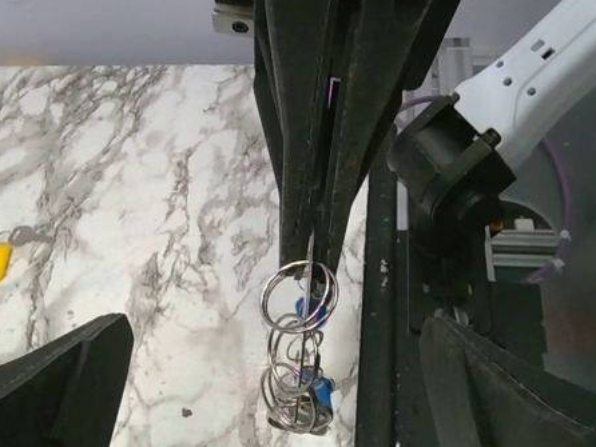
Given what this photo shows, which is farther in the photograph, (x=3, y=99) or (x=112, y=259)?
(x=3, y=99)

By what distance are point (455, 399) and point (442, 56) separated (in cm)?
61.6

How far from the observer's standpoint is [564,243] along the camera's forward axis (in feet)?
1.593

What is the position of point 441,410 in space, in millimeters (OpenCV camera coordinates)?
(36, 47, 127)

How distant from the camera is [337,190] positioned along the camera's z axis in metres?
0.147

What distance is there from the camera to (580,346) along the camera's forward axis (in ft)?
1.410

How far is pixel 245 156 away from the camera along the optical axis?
23.40 inches

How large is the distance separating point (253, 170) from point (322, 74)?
44.8 centimetres

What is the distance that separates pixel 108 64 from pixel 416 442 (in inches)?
25.35

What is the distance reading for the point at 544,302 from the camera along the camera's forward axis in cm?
45.7

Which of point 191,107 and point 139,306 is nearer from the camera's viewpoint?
point 139,306

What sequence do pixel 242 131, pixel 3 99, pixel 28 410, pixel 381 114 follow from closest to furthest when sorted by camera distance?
1. pixel 28 410
2. pixel 381 114
3. pixel 242 131
4. pixel 3 99

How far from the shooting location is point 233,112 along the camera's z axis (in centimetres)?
64.1

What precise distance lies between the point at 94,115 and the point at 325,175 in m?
0.585

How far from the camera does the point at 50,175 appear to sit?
1.982 ft

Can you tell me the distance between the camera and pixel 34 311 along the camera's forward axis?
496mm

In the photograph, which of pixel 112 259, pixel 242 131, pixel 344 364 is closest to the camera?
pixel 344 364

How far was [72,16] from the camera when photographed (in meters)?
0.700

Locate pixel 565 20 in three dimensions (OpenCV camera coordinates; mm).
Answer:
(179, -135, 358)

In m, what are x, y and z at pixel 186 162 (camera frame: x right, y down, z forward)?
(-0.126, -0.068, 0.597)

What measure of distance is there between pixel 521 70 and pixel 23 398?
1.220 ft

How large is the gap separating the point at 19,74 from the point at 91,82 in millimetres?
114

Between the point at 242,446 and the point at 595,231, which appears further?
the point at 595,231
